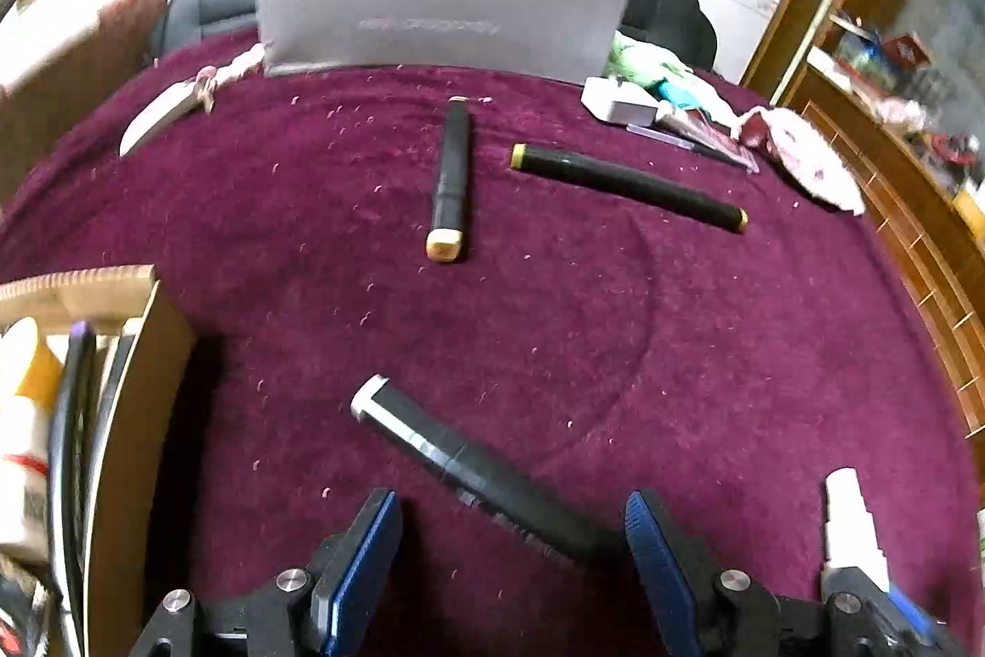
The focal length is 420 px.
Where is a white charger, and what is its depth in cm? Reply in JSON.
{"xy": [618, 108], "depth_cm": 24.4}
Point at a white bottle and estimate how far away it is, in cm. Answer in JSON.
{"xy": [851, 523], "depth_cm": 12.6}
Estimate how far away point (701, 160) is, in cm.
26.1
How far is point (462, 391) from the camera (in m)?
0.143
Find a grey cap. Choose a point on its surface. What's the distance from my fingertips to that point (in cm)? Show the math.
Where the fingertips would meet: pixel (508, 500), depth ~ 13.1 cm
Grey cap: pixel (467, 461), depth ~ 11.9 cm
Ahead = object depth - fingertip depth = 11.9 - 13.1 = -1.2 cm
Right of the fingertips ~ -1.2 cm
Down from the fingertips ~ -1.4 cm
Total distance = sqrt(ahead**2 + right**2 + down**2) = sqrt((-1.2)**2 + (-1.2)**2 + (-1.4)**2) = 2.2 cm
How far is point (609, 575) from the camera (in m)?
0.123
